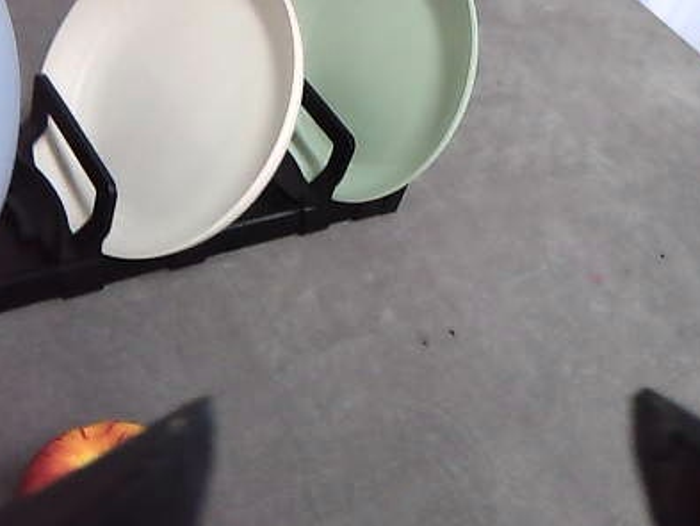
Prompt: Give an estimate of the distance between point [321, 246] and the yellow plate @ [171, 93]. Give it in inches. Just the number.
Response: 5.7

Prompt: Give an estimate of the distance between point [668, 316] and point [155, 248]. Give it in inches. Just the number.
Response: 15.9

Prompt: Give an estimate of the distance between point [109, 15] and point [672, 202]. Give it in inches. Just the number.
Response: 20.5

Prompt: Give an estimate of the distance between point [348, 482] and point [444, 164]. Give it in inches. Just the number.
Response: 12.7

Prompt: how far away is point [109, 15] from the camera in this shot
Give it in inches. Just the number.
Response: 21.1

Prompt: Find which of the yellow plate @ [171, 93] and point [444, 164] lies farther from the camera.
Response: point [444, 164]

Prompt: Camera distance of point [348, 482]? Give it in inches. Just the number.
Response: 17.9

